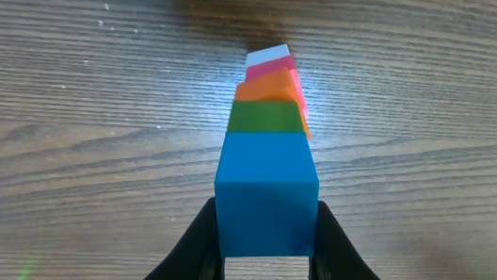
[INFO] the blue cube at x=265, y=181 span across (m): 0.025
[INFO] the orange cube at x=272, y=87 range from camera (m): 0.126
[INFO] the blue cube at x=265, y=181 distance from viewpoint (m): 0.075
